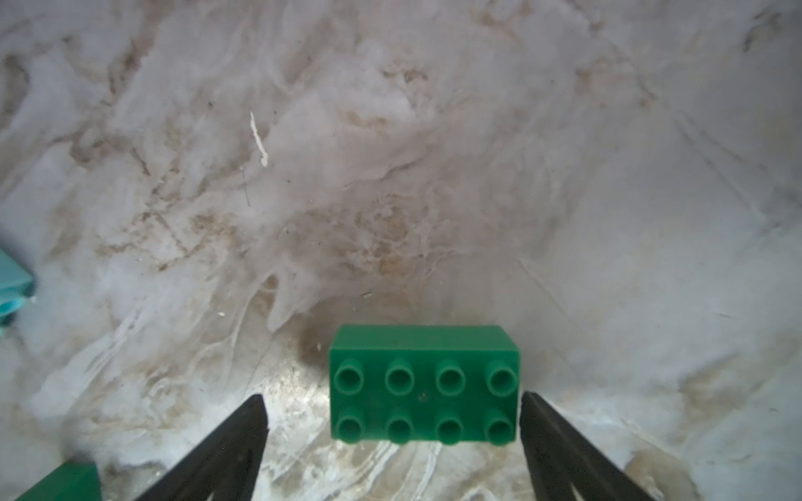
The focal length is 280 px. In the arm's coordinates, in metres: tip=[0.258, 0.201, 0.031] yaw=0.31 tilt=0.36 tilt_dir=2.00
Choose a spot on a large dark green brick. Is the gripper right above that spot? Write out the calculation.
Large dark green brick: pixel (423, 386)
Where the gripper would land: (396, 409)
Offset right in the picture ≈ 0.008 m
Offset up in the picture ≈ 0.010 m
Picture right, in the arm's axes = (cos(yaw), sin(yaw)) = (cos(0.31), sin(0.31)) = (0.952, 0.305)
Picture up, in the arm's axes = (-sin(yaw), cos(yaw)) = (-0.305, 0.952)
Move = offset right × picture right + offset up × picture up = 0.008 × (0.952, 0.305) + 0.010 × (-0.305, 0.952) = (0.005, 0.012) m
Target = tip + move = (0.258, 0.201) + (0.005, 0.012) = (0.263, 0.213) m
Distance to move = √(0.005² + 0.012²) = 0.013 m
Lined up (within 0.02 m)? 0.013 < 0.02, so yes
